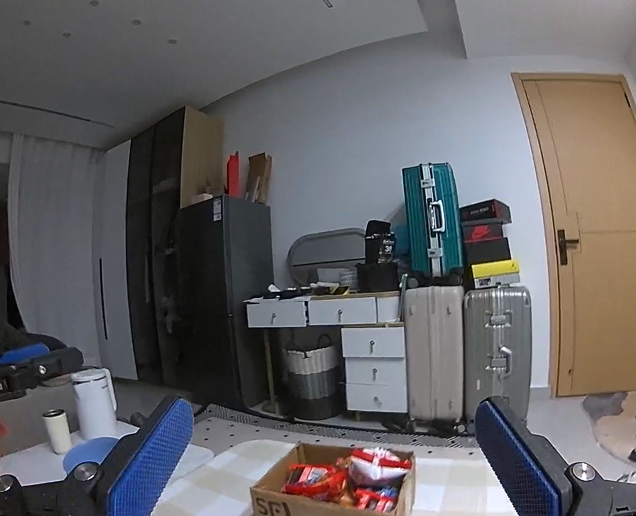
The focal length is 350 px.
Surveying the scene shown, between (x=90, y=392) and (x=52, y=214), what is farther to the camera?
(x=52, y=214)

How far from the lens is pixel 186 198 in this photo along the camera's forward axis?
276.3 cm

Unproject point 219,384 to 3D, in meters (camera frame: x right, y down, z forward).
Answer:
(-0.753, 0.940, 2.390)

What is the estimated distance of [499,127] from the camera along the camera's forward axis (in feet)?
6.93

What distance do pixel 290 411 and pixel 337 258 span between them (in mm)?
1125

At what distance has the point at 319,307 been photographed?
2058mm

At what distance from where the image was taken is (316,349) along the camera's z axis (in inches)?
83.64

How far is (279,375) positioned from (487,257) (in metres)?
1.66

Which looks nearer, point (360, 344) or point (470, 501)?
point (470, 501)

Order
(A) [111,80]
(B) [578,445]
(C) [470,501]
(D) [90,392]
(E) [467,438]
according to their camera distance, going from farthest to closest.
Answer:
(A) [111,80], (E) [467,438], (B) [578,445], (D) [90,392], (C) [470,501]

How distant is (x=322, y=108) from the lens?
2.70 m

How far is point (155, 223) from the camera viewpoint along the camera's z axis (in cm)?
288.5

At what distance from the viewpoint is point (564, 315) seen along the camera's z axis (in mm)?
1849

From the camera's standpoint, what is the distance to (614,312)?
1.68 metres

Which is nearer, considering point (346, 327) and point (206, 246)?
point (346, 327)

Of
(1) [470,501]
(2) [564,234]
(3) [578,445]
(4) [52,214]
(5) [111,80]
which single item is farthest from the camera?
(4) [52,214]

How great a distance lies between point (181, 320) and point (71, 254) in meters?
1.79

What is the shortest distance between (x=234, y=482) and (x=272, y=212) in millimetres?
2418

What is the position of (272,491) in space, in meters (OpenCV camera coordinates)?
(-0.074, 0.348, 0.428)

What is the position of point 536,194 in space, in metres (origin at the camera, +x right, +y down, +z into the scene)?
(1.476, -0.482, 1.988)

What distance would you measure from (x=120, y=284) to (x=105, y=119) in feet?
5.83

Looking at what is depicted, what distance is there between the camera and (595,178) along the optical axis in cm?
179.5

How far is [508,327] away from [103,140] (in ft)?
14.15
